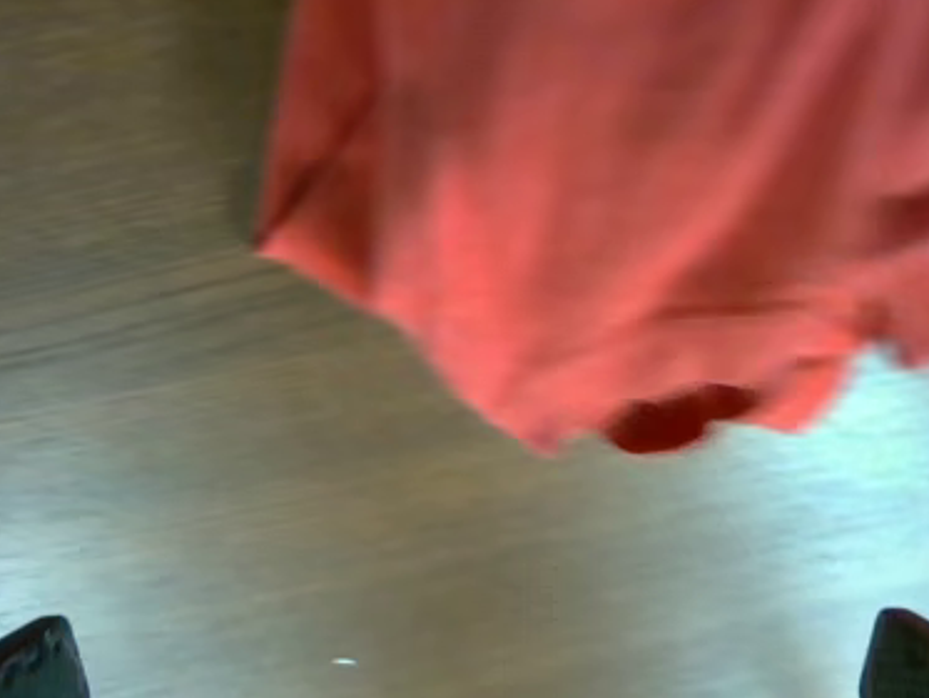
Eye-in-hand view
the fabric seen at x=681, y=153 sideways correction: 0.044 metres to the right
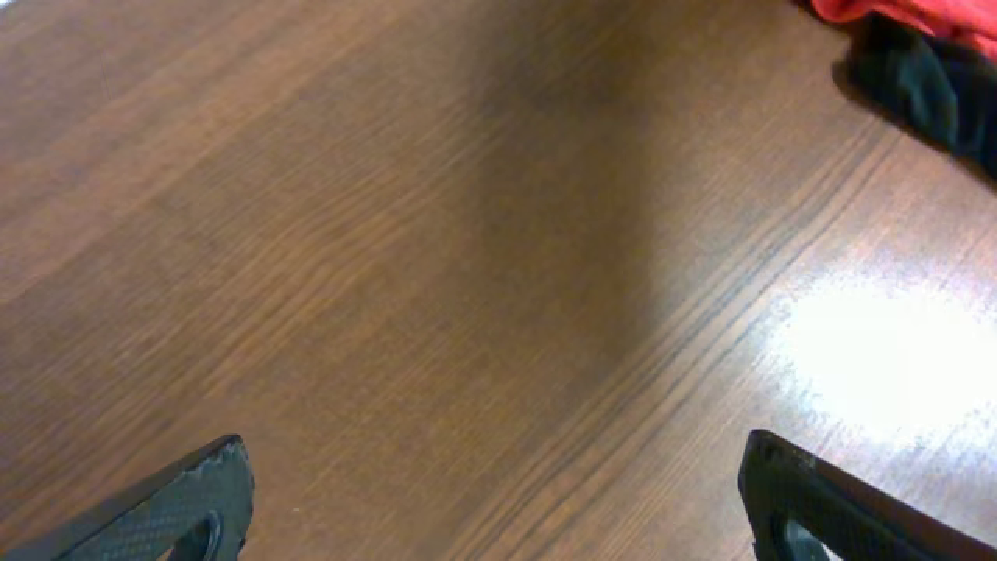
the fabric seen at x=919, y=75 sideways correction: 0.257 metres to the right
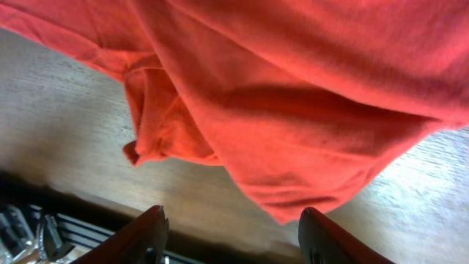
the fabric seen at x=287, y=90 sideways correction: 0.034 metres to the right
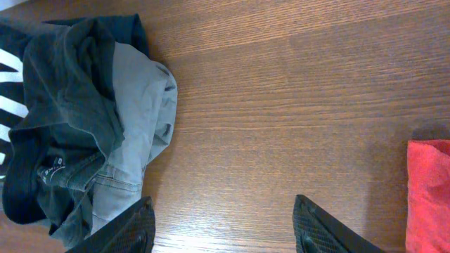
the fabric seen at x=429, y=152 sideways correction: 0.185 metres to the right
